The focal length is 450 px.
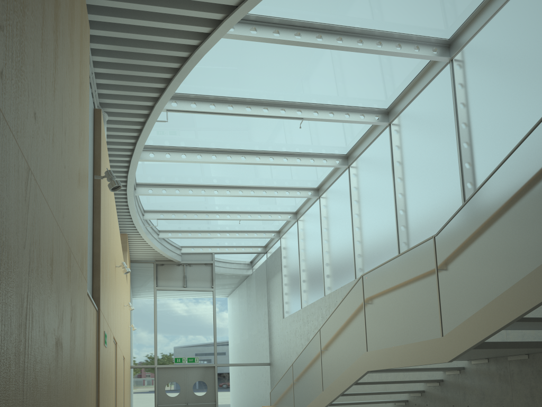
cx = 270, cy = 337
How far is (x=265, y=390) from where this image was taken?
15714 mm

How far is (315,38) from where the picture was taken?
5.95 m

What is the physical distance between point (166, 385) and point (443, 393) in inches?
401

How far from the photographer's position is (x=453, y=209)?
6.51 metres

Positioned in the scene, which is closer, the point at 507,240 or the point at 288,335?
the point at 507,240

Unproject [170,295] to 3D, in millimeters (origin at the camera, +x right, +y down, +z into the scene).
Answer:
(-3413, -1448, 15219)

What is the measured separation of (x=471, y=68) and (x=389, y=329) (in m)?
3.94

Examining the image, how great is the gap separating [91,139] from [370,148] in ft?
20.1

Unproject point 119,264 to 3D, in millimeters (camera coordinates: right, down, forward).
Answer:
(-2715, -1329, 8078)

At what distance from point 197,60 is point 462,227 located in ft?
12.8

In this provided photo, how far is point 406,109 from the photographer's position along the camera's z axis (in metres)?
7.66

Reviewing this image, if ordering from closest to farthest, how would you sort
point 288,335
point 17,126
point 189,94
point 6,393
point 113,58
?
point 6,393 → point 17,126 → point 113,58 → point 189,94 → point 288,335

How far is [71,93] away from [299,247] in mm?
10526

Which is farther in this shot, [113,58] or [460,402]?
[460,402]

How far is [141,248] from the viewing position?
13.7 meters

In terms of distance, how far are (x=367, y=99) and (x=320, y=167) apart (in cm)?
257

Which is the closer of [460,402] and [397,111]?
[460,402]

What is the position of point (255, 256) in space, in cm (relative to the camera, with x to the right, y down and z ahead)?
(-56, -293, 1621)

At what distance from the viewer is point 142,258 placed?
14.9 m

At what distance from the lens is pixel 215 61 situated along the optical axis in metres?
6.40

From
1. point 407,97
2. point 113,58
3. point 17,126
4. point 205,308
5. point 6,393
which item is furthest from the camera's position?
point 205,308

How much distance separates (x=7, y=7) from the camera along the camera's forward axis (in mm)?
1381

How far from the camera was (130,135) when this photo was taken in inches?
284
